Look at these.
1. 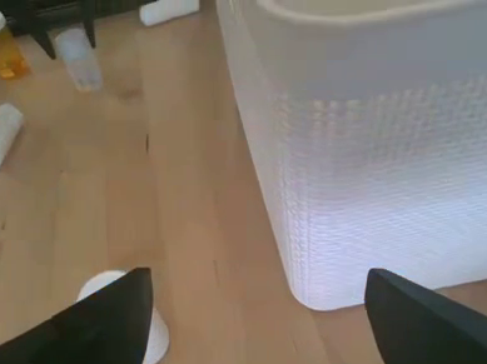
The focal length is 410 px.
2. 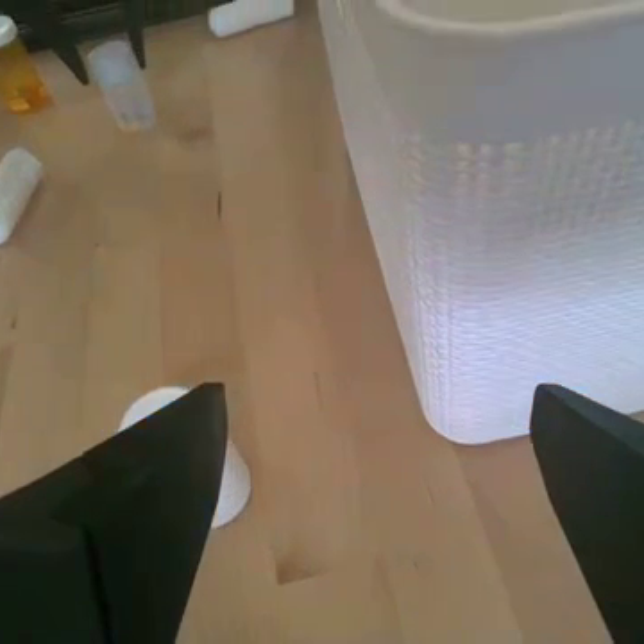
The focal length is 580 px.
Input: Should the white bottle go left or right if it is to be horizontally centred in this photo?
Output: right
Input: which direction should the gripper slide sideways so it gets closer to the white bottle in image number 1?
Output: left
